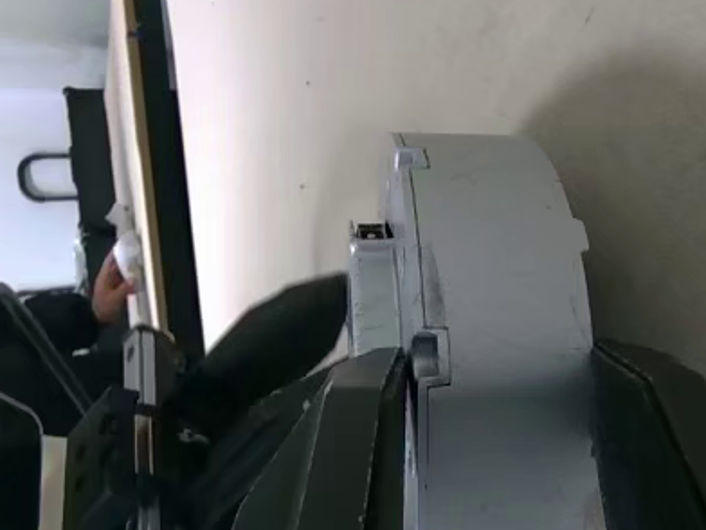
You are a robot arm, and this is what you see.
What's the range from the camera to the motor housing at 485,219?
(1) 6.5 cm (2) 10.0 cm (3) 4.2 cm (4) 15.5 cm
2
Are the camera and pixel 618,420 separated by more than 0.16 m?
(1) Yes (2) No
2
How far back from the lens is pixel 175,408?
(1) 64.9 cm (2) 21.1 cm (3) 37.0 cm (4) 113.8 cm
2
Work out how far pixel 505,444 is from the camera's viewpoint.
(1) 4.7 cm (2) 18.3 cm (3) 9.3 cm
3
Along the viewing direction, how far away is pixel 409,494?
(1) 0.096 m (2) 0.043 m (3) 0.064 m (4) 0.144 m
1
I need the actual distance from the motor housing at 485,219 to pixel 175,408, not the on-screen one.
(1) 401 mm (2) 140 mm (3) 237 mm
2
